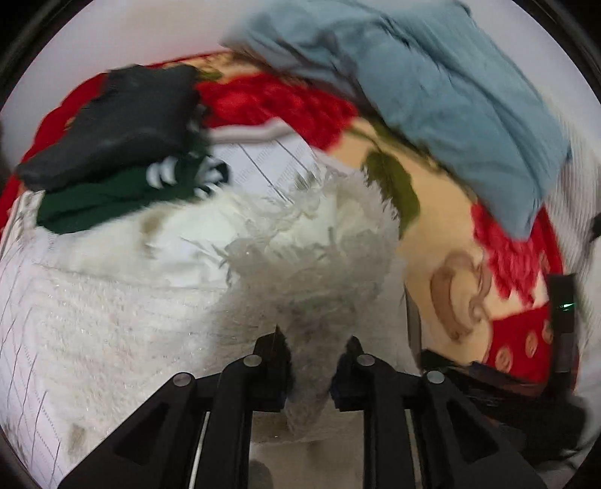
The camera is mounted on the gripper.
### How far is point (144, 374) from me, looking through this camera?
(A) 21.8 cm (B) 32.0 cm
A

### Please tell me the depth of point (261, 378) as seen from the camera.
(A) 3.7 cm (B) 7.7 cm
B

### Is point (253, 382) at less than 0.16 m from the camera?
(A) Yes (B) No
A

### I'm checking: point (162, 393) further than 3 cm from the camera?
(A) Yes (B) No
A

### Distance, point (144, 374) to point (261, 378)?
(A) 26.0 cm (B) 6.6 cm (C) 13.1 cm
A

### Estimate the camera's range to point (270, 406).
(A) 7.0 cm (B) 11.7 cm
A

